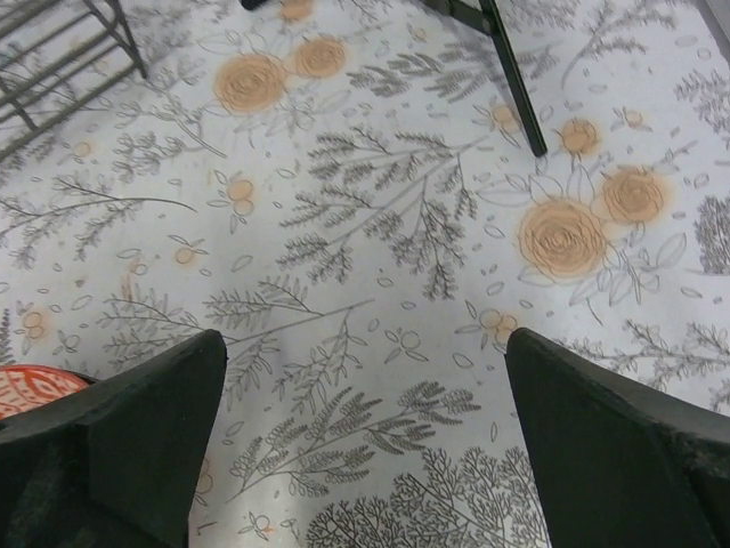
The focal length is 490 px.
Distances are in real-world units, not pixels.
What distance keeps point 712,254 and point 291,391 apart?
0.199 meters

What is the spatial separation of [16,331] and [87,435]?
200 millimetres

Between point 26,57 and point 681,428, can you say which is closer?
point 681,428

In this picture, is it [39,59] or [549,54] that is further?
[39,59]

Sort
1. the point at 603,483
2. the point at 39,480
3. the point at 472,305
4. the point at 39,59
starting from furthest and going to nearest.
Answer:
the point at 39,59
the point at 472,305
the point at 603,483
the point at 39,480

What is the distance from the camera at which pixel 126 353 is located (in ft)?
0.744

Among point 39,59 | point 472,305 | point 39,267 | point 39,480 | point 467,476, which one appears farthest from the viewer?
point 39,59

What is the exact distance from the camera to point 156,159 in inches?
10.19

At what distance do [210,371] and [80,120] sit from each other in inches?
8.22

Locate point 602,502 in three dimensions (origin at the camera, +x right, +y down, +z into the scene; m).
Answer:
(0.043, 0.042, 0.088)

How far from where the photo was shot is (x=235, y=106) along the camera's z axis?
0.872ft

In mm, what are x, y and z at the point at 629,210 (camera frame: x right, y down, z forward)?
(124, -30, 230)

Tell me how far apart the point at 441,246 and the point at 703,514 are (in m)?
0.176

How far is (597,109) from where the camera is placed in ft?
0.815

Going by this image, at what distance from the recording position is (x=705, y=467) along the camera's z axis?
0.061 m

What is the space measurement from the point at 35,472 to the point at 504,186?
0.217 meters

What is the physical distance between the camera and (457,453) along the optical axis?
20.3 cm

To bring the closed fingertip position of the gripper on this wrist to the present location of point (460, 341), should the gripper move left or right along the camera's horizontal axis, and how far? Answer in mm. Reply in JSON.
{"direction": "right", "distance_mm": 42}

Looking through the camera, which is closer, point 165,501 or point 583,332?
point 165,501

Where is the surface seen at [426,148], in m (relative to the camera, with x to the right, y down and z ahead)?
(0.031, -0.063, 0.249)

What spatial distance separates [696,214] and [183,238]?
9.63 inches

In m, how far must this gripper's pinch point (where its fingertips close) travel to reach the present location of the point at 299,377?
0.079

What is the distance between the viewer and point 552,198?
235 millimetres

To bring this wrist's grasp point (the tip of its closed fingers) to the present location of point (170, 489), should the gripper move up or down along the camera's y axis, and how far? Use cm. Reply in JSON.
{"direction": "down", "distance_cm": 2.8}

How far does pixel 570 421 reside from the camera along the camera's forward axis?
10.2cm

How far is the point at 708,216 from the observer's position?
0.742 ft

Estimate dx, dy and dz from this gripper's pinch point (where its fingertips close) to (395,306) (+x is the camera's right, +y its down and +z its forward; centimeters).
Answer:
(1.4, -0.5, 7.5)
